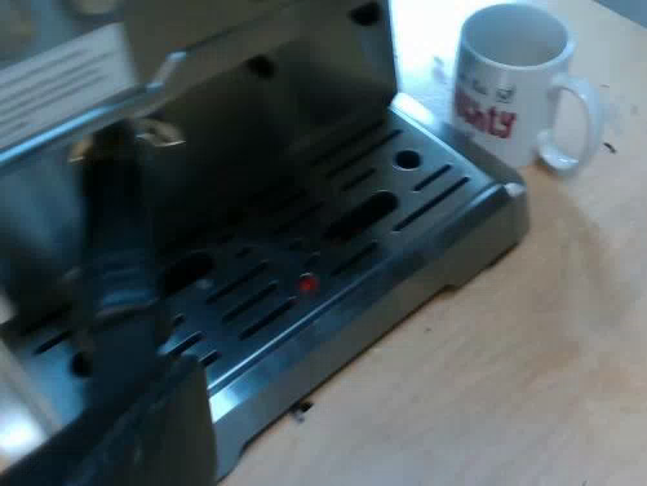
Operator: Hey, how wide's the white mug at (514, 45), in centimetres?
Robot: Approximately 9.7 cm
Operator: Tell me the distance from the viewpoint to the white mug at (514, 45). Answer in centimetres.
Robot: Approximately 59.1 cm
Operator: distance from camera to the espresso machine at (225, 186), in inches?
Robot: Approximately 18.7 in
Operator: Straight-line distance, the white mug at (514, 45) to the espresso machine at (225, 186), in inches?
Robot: Approximately 9.8 in
